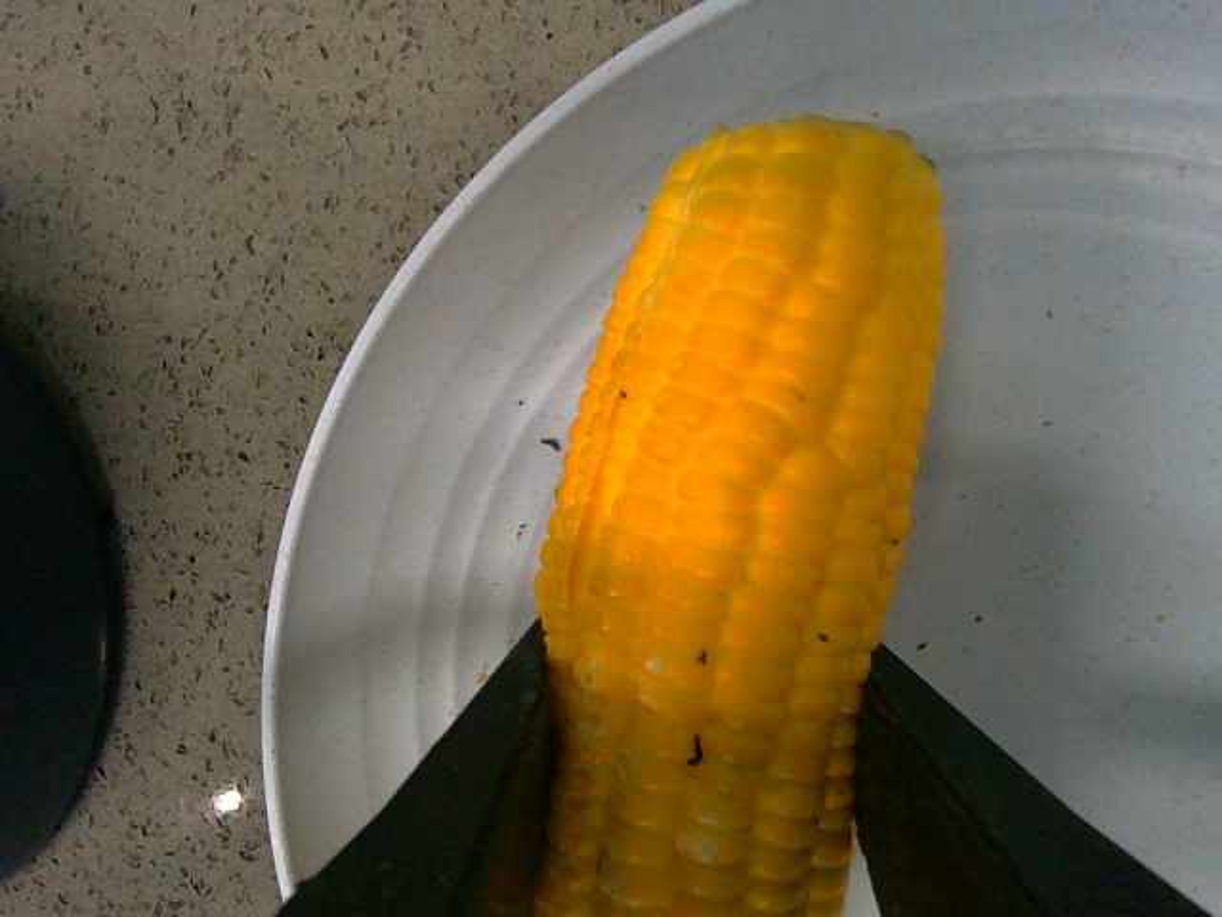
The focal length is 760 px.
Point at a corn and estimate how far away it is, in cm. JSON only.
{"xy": [722, 549], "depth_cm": 7.6}
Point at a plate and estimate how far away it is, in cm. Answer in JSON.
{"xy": [1058, 602], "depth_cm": 10.9}
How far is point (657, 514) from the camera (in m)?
0.078
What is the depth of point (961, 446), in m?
0.111
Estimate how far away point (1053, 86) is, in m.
0.101
